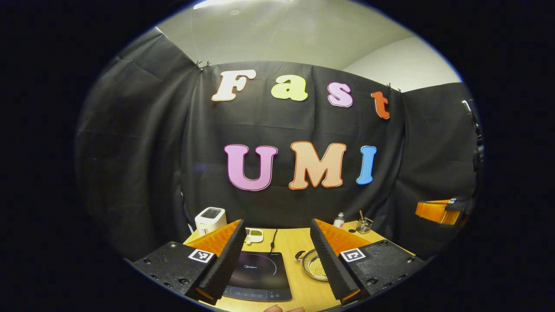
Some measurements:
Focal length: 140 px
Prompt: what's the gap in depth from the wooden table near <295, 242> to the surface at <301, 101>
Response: Estimated 4.9 inches.

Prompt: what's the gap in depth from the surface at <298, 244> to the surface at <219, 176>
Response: Estimated 5.3 inches.

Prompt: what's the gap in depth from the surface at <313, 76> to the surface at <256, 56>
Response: Estimated 22.6 inches.

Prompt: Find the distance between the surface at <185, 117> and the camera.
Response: Maybe 28.0 inches.

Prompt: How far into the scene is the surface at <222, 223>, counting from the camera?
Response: The surface at <222, 223> sits about 24.8 inches away.

